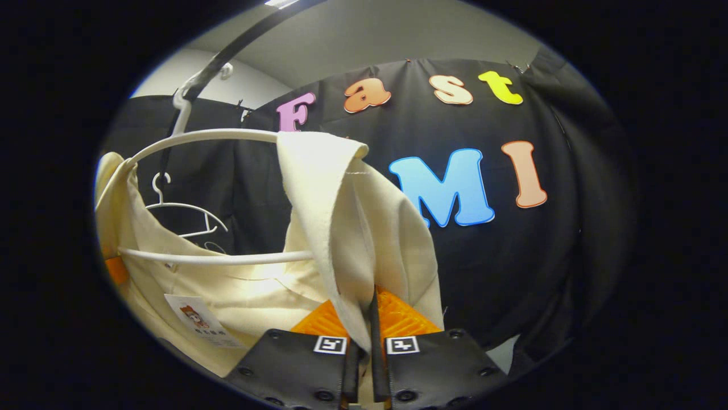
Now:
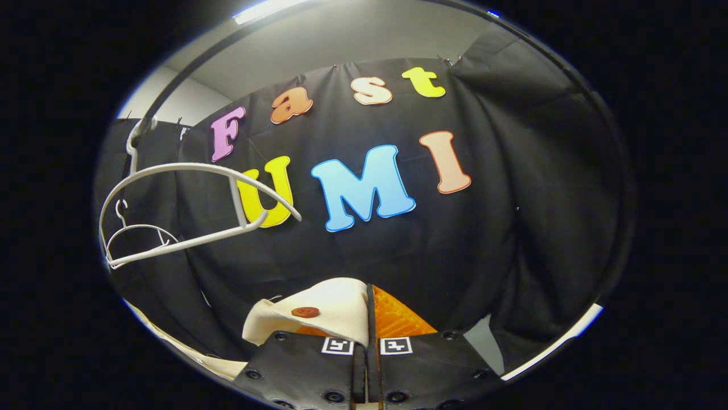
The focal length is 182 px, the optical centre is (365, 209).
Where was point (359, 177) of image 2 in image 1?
[441, 180]
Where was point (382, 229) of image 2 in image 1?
[456, 237]
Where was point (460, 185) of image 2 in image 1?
[537, 201]
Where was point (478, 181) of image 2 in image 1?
[552, 198]
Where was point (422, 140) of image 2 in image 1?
[504, 148]
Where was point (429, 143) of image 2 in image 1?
[511, 152]
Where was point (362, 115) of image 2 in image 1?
[444, 114]
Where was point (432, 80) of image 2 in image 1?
[508, 86]
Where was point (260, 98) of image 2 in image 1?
[331, 86]
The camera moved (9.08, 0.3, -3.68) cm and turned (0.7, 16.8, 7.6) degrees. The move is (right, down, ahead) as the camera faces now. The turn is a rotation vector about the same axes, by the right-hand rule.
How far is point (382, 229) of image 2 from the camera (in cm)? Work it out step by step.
Match in image 1: (456, 237)
Lens distortion: too large to triangulate
Depth by eye ≈ 67.8 cm
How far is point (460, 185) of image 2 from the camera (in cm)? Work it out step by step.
Match in image 1: (537, 201)
Lens distortion: too large to triangulate
Depth by eye ≈ 67.4 cm
